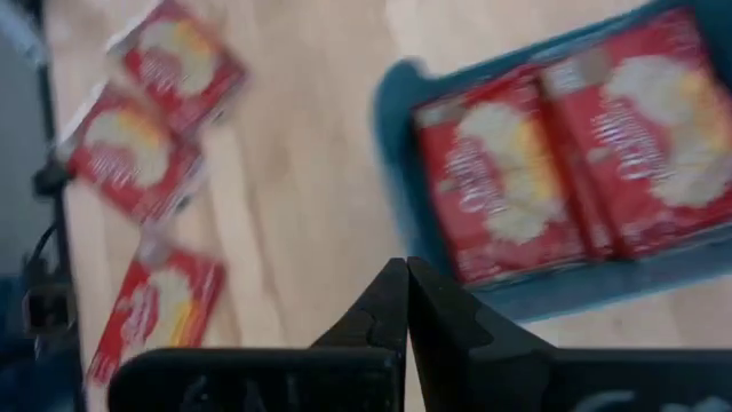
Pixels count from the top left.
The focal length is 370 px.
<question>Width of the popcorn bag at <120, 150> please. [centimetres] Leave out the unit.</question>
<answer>10.2</answer>
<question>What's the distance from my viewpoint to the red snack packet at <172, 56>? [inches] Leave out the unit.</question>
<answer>16.5</answer>
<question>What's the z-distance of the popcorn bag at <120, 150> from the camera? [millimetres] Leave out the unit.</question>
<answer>409</answer>
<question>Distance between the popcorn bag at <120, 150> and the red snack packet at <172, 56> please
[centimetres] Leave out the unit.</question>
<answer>12.1</answer>
